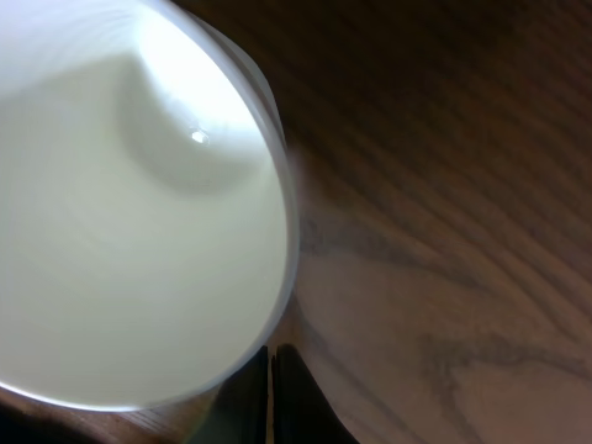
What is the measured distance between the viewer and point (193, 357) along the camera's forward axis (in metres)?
0.08

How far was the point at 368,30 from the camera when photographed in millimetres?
119

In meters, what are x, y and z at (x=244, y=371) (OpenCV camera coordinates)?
(-0.010, 0.029, 0.076)

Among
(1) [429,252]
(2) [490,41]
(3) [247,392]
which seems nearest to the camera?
(3) [247,392]

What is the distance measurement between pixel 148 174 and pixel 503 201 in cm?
12.0

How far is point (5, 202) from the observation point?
3.44 inches

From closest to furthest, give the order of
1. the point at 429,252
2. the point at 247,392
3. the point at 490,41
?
the point at 247,392 < the point at 490,41 < the point at 429,252

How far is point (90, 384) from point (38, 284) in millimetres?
28

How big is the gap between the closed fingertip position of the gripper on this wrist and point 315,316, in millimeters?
72

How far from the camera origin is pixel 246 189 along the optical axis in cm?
13.8

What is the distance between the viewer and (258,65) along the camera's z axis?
125 mm

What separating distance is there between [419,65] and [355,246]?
2.50 inches

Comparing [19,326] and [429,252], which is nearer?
[19,326]

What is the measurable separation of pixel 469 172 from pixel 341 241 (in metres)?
0.05

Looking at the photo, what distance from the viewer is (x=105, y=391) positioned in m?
0.07

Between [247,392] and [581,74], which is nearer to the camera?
[247,392]

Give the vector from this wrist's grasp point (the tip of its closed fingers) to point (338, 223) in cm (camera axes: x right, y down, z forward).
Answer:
(2.4, -3.3, 5.2)

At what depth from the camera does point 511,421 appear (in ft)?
0.60

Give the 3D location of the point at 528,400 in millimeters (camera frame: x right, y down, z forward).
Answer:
(97, 75, 176)

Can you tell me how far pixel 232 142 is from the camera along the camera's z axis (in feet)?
0.44

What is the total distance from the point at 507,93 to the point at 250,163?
0.268 feet

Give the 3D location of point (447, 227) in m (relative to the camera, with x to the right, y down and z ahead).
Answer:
(0.052, 0.002, 0.145)

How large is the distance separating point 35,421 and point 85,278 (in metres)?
0.17

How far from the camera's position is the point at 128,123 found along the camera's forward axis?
0.13 m

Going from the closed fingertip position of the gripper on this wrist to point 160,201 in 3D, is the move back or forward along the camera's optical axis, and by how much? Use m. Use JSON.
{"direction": "forward", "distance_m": 0.039}

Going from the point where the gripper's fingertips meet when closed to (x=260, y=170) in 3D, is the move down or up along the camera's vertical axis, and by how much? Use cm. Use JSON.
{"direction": "up", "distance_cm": 5.1}

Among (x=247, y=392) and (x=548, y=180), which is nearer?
(x=247, y=392)
